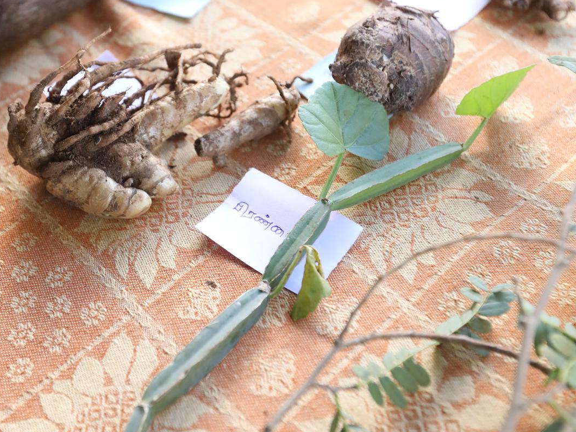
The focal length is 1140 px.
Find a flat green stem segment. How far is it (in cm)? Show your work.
Position in the image: (393, 176)
Edges: (309, 242), (464, 146)
Apparent size = √((464 - 309)² + (242 - 146)²) = 182 px
Actual size ≈ 9.4 cm
Distance = focal length × actual size / apparent size = 1140 × 9.4 / 182 = 58.9 cm
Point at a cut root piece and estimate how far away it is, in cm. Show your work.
Position in the image: (395, 56)
Edges: (330, 69), (453, 45)
Apparent size = √((453 - 330)² + (69 - 45)²) = 125 px
Actual size ≈ 6.7 cm
Distance = focal length × actual size / apparent size = 1140 × 6.7 / 125 = 61.1 cm
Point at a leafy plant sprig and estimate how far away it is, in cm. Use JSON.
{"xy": [335, 138], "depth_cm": 58.8}
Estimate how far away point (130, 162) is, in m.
0.591
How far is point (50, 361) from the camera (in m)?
0.545
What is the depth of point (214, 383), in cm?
53.4
